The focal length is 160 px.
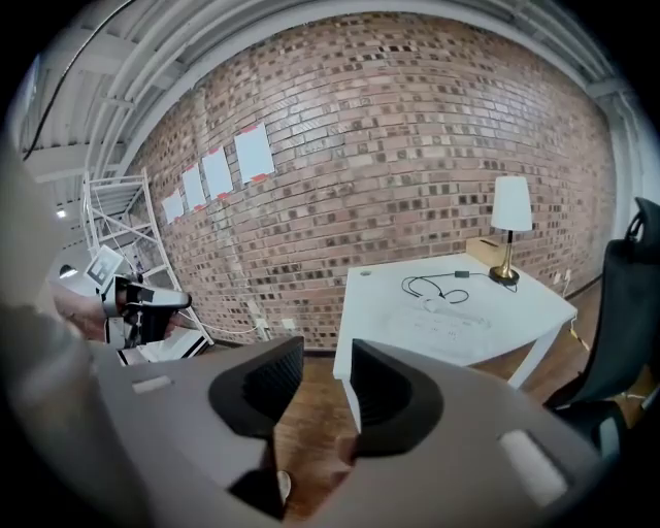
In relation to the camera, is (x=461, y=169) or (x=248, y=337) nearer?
(x=461, y=169)

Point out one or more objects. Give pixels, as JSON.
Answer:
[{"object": "lamp", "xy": [510, 205]}]

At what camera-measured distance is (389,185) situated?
0.669 m

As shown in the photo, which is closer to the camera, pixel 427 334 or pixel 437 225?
pixel 427 334

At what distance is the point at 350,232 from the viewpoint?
2.569ft

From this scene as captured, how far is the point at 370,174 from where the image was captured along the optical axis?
0.666m

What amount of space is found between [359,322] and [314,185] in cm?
65.4

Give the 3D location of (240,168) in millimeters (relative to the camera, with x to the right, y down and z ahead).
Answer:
(-506, -537, 739)

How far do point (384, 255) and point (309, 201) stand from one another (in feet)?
1.567

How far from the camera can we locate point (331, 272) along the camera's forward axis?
0.881m

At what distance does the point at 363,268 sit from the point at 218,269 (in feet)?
3.418

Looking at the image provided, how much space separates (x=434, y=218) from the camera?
0.680 metres

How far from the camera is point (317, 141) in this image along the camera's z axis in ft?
2.113

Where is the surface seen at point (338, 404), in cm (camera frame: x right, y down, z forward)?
(6.1, 90.4, 77.6)

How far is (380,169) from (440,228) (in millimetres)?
430

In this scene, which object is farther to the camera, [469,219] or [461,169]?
[469,219]

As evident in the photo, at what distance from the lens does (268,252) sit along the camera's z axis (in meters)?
0.900

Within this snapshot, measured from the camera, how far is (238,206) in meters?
0.826
